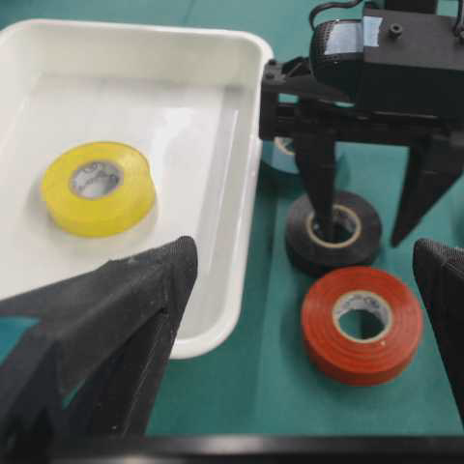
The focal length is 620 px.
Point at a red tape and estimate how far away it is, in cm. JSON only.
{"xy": [372, 362], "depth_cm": 35.5}
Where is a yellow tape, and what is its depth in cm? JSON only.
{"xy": [98, 188], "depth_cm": 44.3}
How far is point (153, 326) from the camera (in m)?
0.142
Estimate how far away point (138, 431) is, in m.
0.130
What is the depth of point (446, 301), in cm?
13.9
